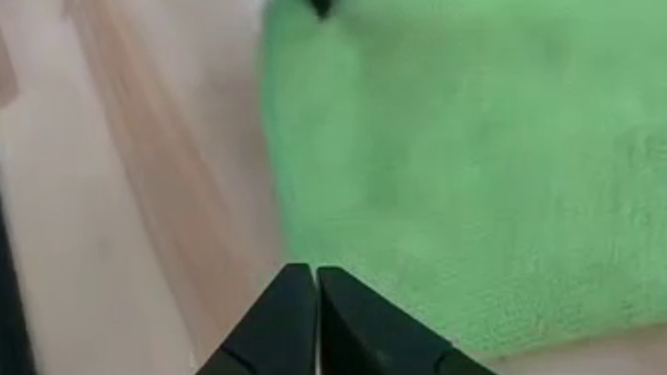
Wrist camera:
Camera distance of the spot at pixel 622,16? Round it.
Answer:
0.21 m
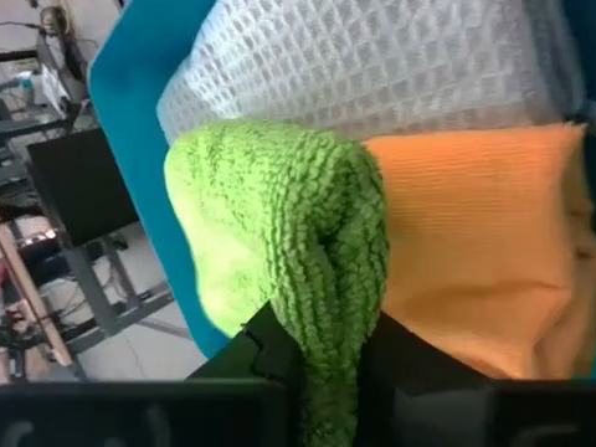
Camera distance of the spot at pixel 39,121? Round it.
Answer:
2.65 m
